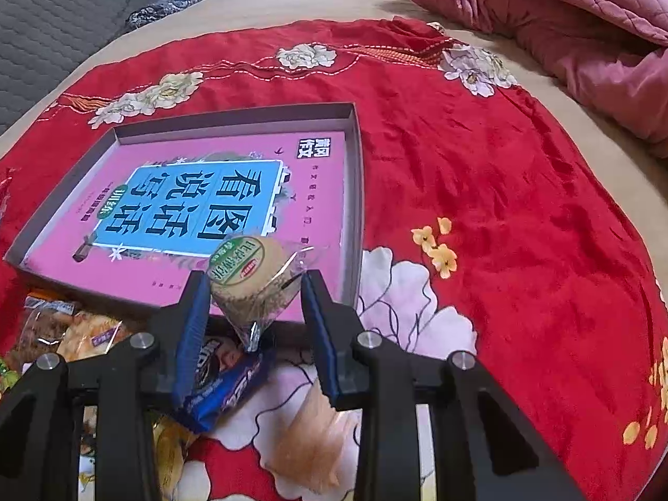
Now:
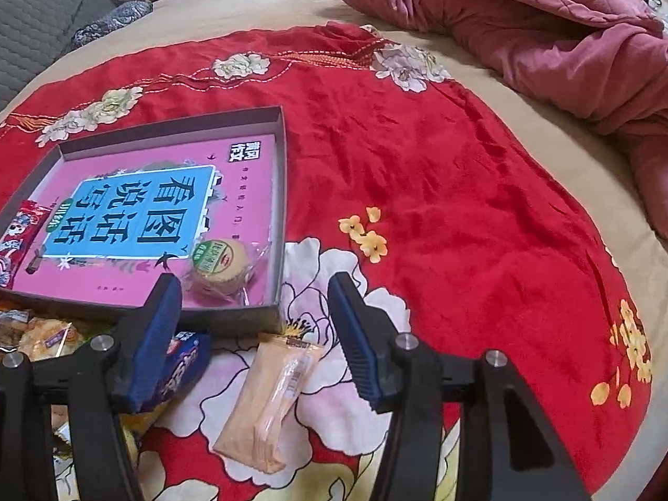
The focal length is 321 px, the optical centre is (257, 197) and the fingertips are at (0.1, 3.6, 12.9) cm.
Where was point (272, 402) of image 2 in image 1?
[336, 422]
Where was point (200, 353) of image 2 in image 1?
[263, 364]
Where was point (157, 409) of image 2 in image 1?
[209, 419]
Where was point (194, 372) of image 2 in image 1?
[254, 384]
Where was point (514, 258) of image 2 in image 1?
[574, 283]
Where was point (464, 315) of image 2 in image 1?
[525, 340]
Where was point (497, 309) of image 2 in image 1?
[555, 336]
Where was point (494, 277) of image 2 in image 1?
[555, 302]
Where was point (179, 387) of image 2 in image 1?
[238, 401]
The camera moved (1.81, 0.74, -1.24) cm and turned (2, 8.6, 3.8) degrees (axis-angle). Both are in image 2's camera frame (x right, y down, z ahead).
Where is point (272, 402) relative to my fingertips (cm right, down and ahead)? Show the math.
In image 1: (336, 422)
Lens distortion: too large to triangulate
Estimated depth ≈ 13.2 cm
Right of the camera ≈ 0.8 cm
Down from the camera ≈ 9.9 cm
From the fingertips = (right, down, depth) - fingertips = (0.8, 9.9, 13.2) - (0.1, 3.6, 12.9) = (0.7, 6.3, 0.3) cm
If I closed now, would that point be between the fingertips? no
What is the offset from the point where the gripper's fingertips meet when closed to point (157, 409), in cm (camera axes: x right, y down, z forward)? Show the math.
In image 1: (209, 419)
Lens distortion: large, but it mostly cancels out here
Corrected for the turn = (209, 419) rotated by (-2, -8.6, -3.8) degrees = (173, 448)
Disparity in y = 448 - 409 = 39 px
Pixels from centre = 448 - 197 = 251 px
Depth = (focal length * move down - pixels from centre * move ahead) / disparity = (321 * 0.74 - 251 * (-1.24)) / 39 = (237.54 - (-311.24)) / 39 = 548.78 / 39 = 14.1 cm
Right of the camera ≈ -5.5 cm
Down from the camera ≈ 11.6 cm
From the fingertips = (right, down, depth) - fingertips = (-5.5, 11.6, 14.1) - (0.1, 3.6, 12.9) = (-5.6, 8.0, 1.2) cm
If I closed now, would that point be between the fingertips? no
